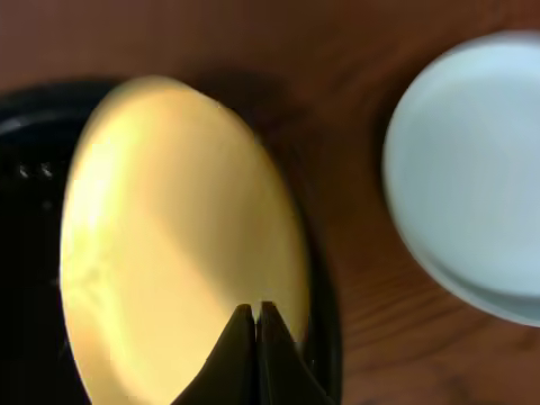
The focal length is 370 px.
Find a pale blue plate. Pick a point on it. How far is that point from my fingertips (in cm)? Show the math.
Where the fingertips would meet: pixel (250, 335), depth ≈ 9.5 cm
Pale blue plate: pixel (507, 169), depth ≈ 24.9 cm
Forward = object depth - fingertip depth = 24.9 - 9.5 = 15.4 cm
Right of the fingertips ≈ 17.7 cm
Down from the fingertips ≈ -5.7 cm
Distance = sqrt(forward^2 + right^2 + down^2) = sqrt(15.4^2 + 17.7^2 + (-5.7)^2) = 24.1 cm
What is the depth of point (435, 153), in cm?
25.4
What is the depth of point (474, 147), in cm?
25.3
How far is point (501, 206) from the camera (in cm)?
24.5
